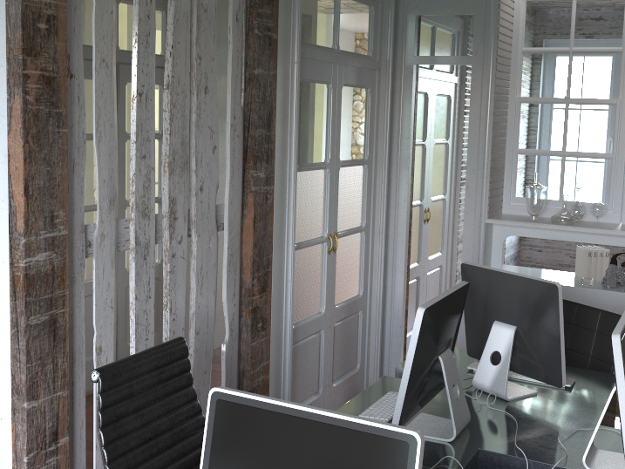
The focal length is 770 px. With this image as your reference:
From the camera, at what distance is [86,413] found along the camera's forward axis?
15.3ft

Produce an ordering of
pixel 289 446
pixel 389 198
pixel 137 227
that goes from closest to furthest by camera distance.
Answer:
pixel 289 446, pixel 137 227, pixel 389 198

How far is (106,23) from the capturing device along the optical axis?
8.75 ft

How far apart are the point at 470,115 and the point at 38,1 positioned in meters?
2.88

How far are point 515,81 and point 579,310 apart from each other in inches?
66.2

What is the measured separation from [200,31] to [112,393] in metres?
1.50

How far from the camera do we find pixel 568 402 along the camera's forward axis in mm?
2962

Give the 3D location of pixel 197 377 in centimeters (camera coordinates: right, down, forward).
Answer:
(-49, 61, 336)

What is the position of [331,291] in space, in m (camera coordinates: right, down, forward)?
(0.11, 0.32, 4.43)

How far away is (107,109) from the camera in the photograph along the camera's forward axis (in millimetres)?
2718

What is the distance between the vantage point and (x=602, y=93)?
15.0 feet

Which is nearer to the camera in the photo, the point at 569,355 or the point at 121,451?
the point at 121,451

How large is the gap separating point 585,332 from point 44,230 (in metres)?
2.55

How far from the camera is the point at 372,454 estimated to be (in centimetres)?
150

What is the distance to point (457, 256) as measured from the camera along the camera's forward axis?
249 inches

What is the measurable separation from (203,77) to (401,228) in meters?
2.11

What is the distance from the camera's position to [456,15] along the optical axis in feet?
15.2

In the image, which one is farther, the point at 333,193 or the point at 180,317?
the point at 333,193

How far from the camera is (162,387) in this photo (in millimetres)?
2591

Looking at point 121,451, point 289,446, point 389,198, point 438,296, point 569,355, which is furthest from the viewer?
point 389,198

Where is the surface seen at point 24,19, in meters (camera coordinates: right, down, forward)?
(-0.85, -0.64, 2.32)

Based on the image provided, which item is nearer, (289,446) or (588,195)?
(289,446)

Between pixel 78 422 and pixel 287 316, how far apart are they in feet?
4.40
